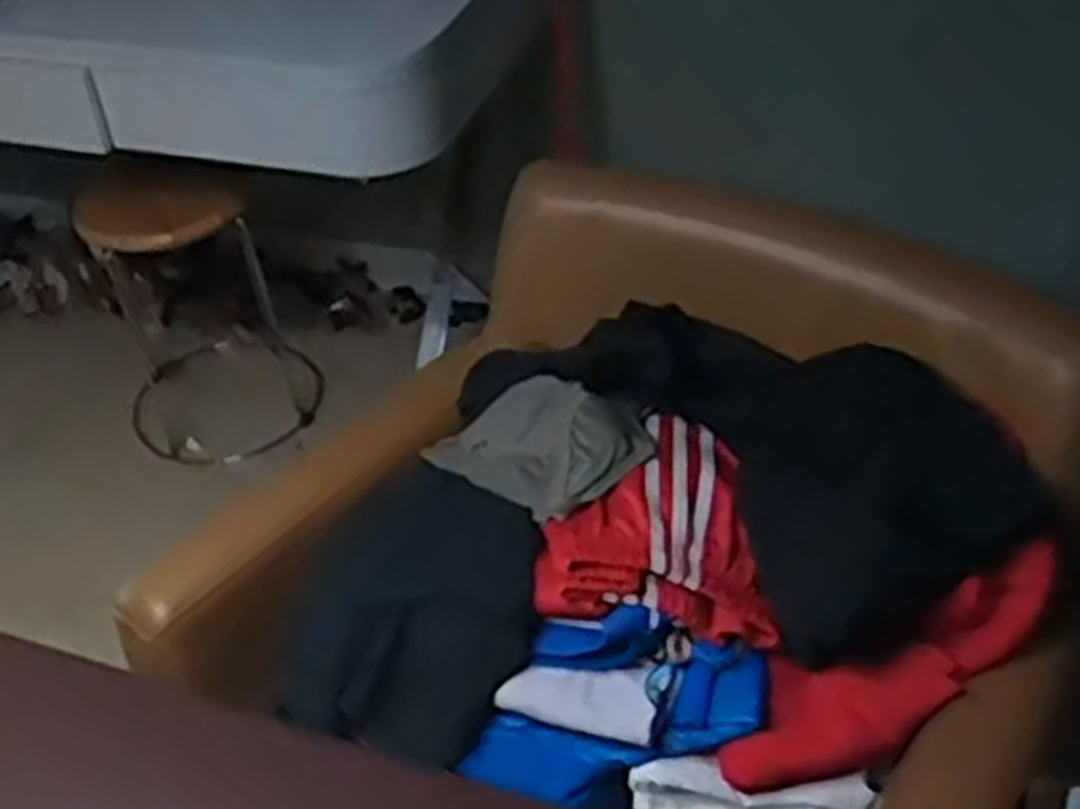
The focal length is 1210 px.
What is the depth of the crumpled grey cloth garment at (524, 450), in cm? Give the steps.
Edges: (422, 456), (654, 444)
True span ≈ 19.6 cm
Apparent span = √((654 − 422)² + (456 − 444)²) = 232 px
Distance = focal length × true span ÷ apparent span = 1210 × 19.6 ÷ 232 = 102.2 cm
